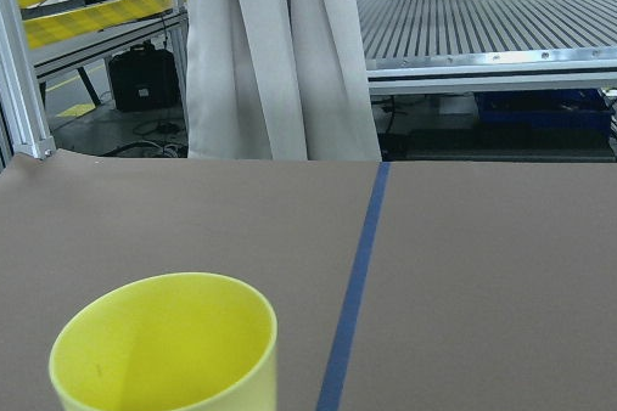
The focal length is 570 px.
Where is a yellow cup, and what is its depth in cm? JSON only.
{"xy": [175, 347], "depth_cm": 23.2}
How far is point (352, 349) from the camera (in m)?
0.30
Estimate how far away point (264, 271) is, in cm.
38.6
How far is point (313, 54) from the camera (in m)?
1.05
